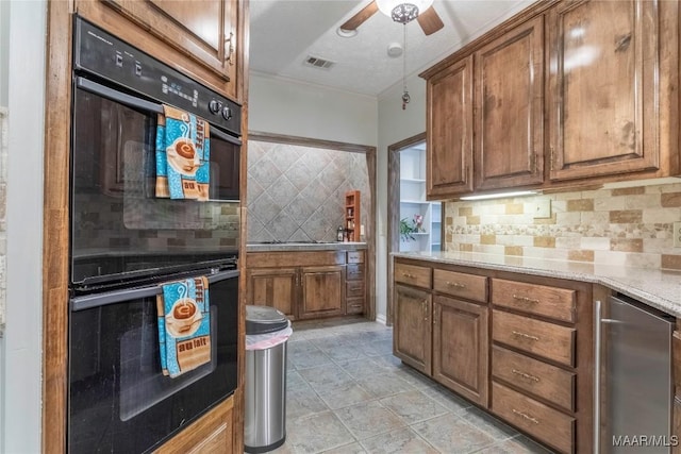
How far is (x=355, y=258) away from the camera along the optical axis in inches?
171

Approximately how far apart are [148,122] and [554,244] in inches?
93.7

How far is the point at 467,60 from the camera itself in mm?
2504

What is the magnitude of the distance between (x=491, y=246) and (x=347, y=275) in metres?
1.92

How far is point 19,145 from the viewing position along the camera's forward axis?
693mm

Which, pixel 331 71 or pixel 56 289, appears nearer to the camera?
pixel 56 289

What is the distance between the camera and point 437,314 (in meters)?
2.36

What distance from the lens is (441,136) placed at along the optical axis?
108 inches

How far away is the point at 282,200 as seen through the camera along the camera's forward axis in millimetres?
4738

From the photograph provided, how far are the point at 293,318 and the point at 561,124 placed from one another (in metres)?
3.12

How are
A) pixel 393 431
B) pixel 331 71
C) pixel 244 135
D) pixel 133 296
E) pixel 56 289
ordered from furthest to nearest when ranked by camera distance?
pixel 331 71 > pixel 393 431 > pixel 244 135 > pixel 133 296 > pixel 56 289

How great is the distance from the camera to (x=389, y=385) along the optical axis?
2486 millimetres

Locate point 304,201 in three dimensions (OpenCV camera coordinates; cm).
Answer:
(-49, -35, 486)

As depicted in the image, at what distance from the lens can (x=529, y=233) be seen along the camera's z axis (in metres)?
2.48

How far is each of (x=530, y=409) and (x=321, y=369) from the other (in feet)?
4.97

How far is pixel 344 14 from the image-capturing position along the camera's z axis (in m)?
2.66

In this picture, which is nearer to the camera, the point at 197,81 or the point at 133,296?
the point at 133,296

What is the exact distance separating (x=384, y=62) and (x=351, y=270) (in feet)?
7.62

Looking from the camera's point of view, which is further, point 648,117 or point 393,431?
point 393,431

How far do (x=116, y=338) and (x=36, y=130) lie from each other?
1.62 feet

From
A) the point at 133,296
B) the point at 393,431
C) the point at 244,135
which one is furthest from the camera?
the point at 393,431

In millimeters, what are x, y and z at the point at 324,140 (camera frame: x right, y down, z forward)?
(-191, -996, 4090)

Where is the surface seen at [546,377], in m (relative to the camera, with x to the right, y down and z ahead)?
(0.98, 0.72, 1.69)
